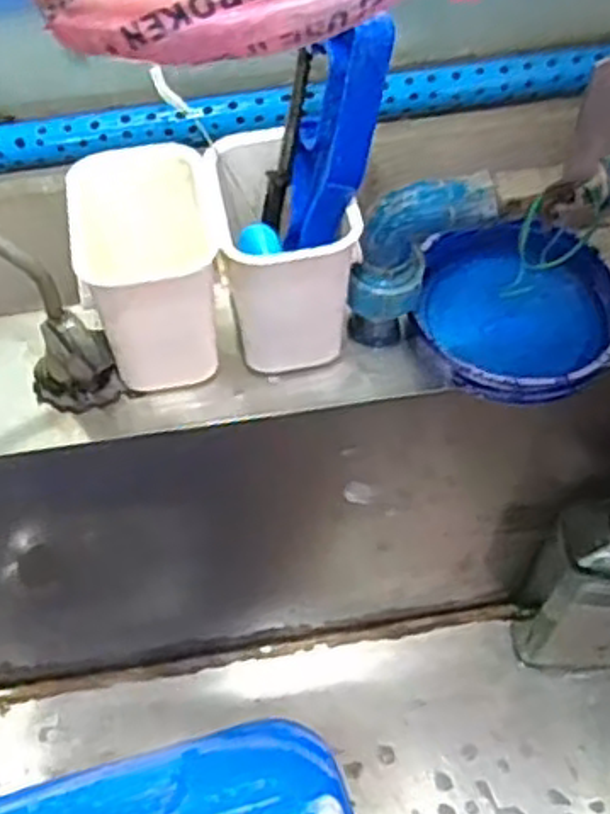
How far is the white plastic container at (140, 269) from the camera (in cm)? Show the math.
Edges: (128, 148), (165, 393)
True size ≈ 13.6 cm
Size in pixels = √((165 - 128)² + (393 - 148)²) = 248 px
Focal length ≈ 950 px
Depth = focal length × true size / size in pixels = 950 × 13.6 / 248 = 52.1 cm
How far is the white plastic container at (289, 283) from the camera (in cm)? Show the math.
Edges: (273, 128), (312, 370)
True size ≈ 13.5 cm
Size in pixels = √((312 - 273)² + (370 - 128)²) = 245 px
Depth = focal length × true size / size in pixels = 950 × 13.5 / 245 = 52.3 cm
